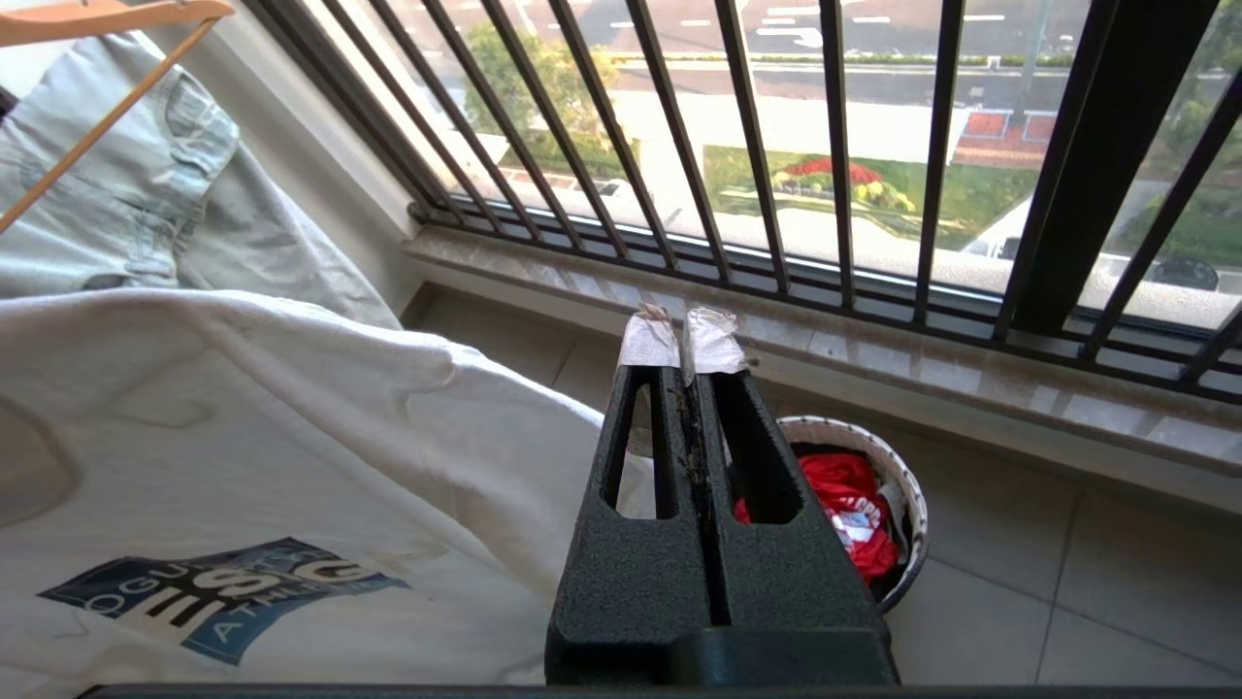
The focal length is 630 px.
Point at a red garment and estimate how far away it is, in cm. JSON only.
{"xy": [838, 472], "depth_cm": 104.8}
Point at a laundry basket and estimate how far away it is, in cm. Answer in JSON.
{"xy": [808, 430], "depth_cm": 110.1}
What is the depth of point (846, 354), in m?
1.179
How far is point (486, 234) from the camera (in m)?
1.598
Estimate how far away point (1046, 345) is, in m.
1.012
